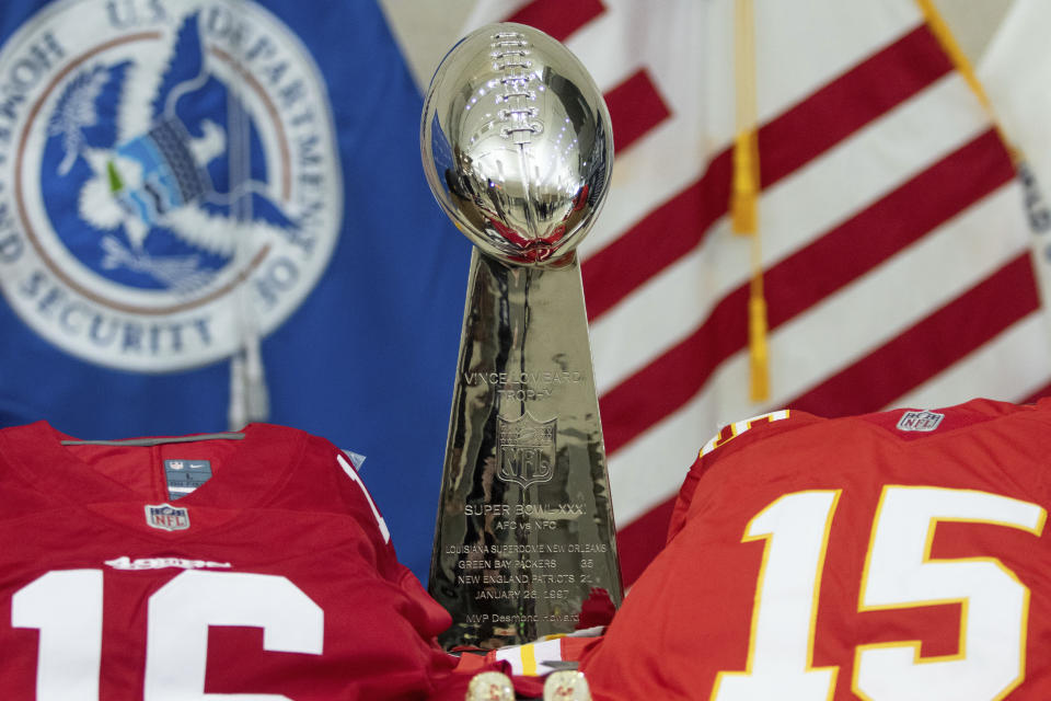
How wide is the nfl shield logo on trophy near 526,450 where the fingers would close on it?
=> Close to 0.05 m.
Hey, how wide's the football-shaped trophy top near 517,144?
=> 0.16 m, roughly.
Compute the depth of the nfl shield logo on trophy near 526,450 in camera coordinates.
=> It's about 1.52 m away.
what is distance of the football-shaped trophy top near 517,144 to the camera
=> Close to 1.43 m.
Give me the range from the camera to the silver trophy near 521,343.
=> 1.52 m, roughly.
